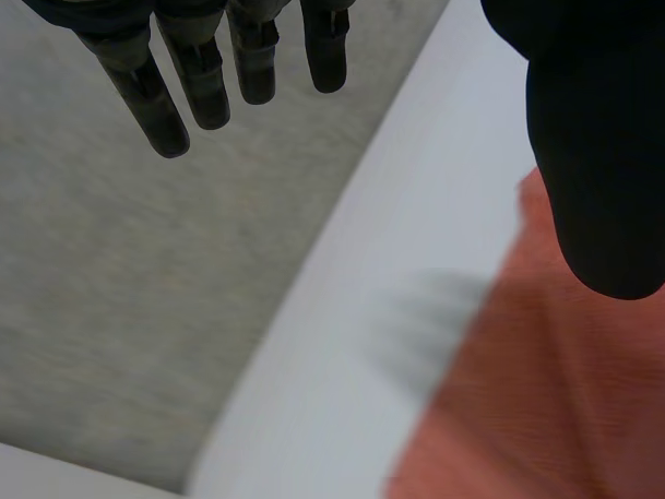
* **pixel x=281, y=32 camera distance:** 60.1 cm
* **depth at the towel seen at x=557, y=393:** 20.0 cm
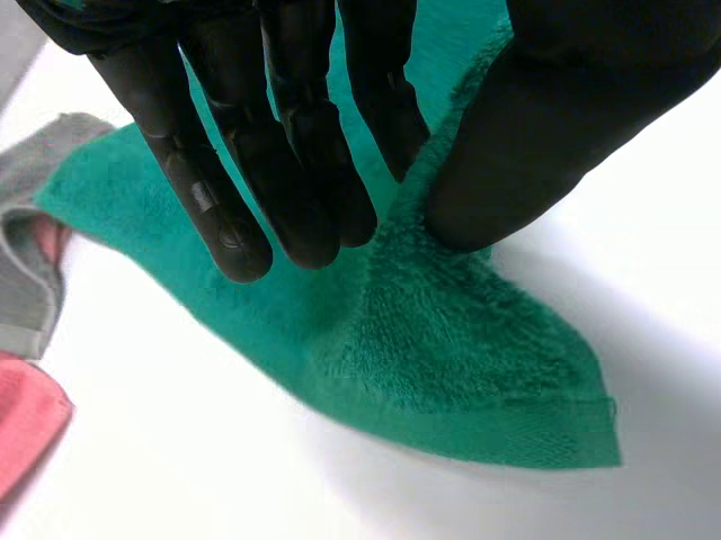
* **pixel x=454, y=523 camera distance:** 17.7 cm
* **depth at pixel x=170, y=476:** 22.9 cm
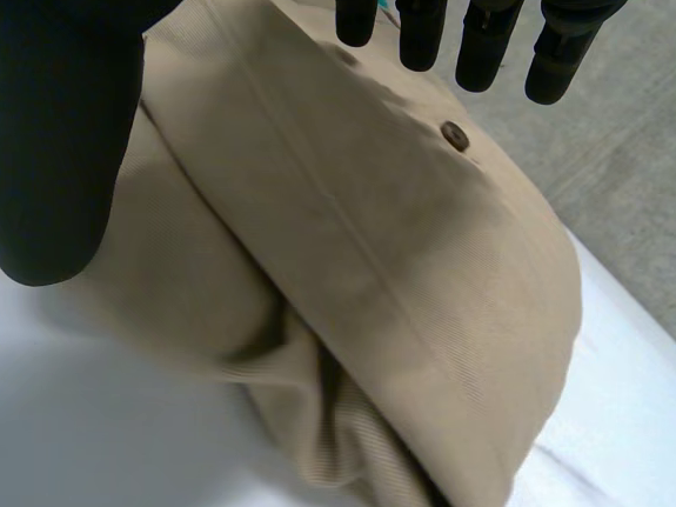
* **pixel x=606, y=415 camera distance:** 26.3 cm
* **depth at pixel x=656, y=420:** 30.9 cm
